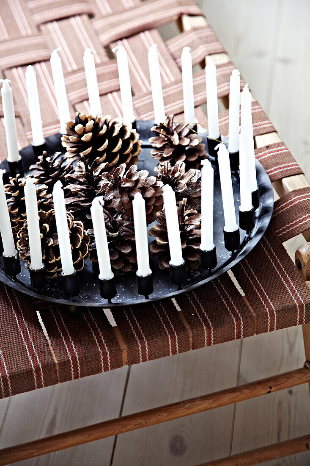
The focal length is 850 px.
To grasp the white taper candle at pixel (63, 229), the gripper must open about 1 cm.
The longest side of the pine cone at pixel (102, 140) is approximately 9 cm.
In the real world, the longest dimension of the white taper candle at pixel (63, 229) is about 9 cm.
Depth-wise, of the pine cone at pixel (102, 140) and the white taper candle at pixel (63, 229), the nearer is the white taper candle.
